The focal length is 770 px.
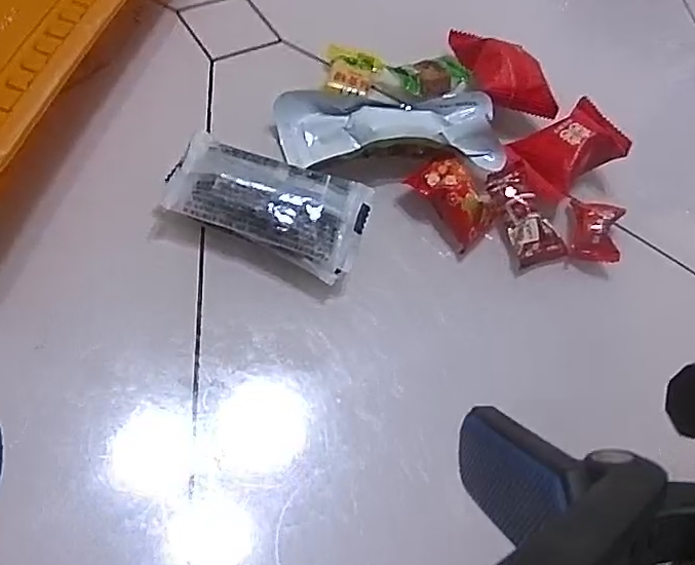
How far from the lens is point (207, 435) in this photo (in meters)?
0.29

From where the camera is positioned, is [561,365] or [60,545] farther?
[561,365]

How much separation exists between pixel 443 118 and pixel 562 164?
68 mm

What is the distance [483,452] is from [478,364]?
0.687 feet

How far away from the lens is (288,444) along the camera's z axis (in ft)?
0.99

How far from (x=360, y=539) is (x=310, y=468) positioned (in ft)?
0.12

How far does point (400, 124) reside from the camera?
1.209 feet

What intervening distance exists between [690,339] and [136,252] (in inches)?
11.28

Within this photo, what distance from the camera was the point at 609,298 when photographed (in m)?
0.38

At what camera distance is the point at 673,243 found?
415mm

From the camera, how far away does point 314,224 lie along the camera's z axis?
32.9 centimetres

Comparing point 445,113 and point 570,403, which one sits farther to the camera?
point 445,113

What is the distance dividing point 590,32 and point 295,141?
26.0 centimetres

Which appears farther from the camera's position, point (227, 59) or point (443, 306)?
point (227, 59)

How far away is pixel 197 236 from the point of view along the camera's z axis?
33.7 centimetres

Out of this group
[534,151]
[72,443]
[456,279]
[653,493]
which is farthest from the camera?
[534,151]

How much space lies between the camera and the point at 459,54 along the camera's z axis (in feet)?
1.41

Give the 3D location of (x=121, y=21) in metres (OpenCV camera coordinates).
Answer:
(-0.123, -0.145, 0.394)

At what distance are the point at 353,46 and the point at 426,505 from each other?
10.21 inches

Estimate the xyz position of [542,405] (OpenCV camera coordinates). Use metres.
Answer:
(0.090, 0.056, 0.339)

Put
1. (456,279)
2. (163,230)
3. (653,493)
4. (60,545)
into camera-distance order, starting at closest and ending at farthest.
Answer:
(653,493), (60,545), (163,230), (456,279)

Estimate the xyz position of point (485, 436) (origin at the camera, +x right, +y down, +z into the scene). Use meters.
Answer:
(0.025, 0.028, 0.135)

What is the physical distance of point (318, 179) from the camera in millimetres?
339
